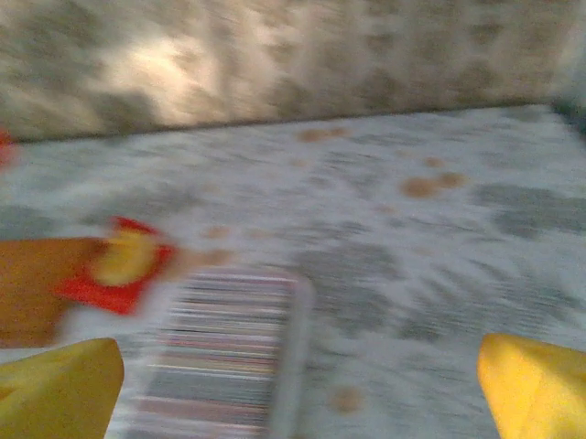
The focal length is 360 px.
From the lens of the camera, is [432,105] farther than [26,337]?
Yes

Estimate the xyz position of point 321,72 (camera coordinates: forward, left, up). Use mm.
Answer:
(532, -39, 219)

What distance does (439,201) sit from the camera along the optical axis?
0.40 meters

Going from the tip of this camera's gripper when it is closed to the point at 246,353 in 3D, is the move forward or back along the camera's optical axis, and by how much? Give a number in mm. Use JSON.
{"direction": "forward", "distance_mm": 140}

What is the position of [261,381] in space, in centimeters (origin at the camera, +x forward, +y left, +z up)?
(21.9, 2.1, -10.0)

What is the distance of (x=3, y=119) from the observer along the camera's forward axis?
60.7cm

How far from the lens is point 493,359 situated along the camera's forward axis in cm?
8.7

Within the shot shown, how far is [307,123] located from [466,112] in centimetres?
23.6

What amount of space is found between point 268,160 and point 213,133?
0.406 feet

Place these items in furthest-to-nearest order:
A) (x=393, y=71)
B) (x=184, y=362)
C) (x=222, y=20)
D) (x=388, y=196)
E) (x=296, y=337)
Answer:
(x=393, y=71)
(x=222, y=20)
(x=388, y=196)
(x=296, y=337)
(x=184, y=362)

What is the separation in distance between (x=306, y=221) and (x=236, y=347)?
18.5 centimetres

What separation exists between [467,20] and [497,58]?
75mm

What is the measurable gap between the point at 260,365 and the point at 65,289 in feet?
0.74

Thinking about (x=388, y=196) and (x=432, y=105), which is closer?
(x=388, y=196)

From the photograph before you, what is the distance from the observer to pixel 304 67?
0.53 meters

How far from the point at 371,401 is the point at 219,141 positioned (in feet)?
1.35

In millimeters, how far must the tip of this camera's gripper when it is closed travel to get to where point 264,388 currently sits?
142

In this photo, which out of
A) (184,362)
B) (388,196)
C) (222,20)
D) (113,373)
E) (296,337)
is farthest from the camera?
(222,20)

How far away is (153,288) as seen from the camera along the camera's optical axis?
1.152 ft

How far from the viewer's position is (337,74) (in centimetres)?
53.2

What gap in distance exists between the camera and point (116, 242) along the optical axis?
0.36 meters

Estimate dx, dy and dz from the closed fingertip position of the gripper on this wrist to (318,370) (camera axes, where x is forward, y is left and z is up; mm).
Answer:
(184, -16, -82)

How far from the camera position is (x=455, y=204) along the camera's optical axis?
0.39m

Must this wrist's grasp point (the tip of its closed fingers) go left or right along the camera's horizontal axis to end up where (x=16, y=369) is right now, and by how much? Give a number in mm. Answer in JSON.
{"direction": "left", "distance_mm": 60}

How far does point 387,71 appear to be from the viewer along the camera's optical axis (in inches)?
20.76

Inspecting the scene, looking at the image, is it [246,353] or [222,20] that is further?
[222,20]

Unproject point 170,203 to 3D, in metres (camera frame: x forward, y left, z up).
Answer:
(0.443, 0.155, 0.020)
